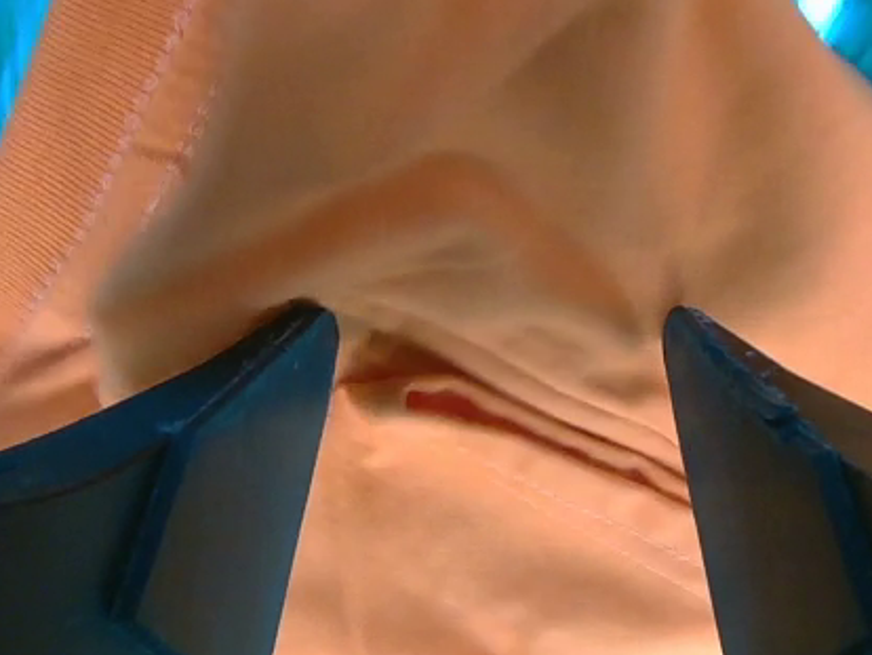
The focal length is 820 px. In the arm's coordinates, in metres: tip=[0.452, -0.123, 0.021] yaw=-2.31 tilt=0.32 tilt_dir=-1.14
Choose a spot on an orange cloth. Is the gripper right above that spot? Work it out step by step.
Orange cloth: pixel (472, 87)
Going straight down, the gripper lands at: (496, 329)
Error right in the picture ≈ -0.004 m
Error up in the picture ≈ 0.046 m
Picture right, in the arm's axes = (cos(yaw), sin(yaw)) = (cos(-2.31), sin(-2.31)) = (-0.674, -0.739)
Picture up, in the arm's axes = (-sin(yaw), cos(yaw)) = (0.739, -0.674)
Move = error right × picture right + error up × picture up = -0.004 × (-0.674, -0.739) + 0.046 × (0.739, -0.674) = (0.037, -0.028) m
Target = tip + move = (0.452, -0.123) + (0.037, -0.028) = (0.489, -0.151) m
Distance to move = √(0.037² + (-0.028)²) = 0.046 m
Lined up (within 0.02 m)? 0.046 ≥ 0.02, so no
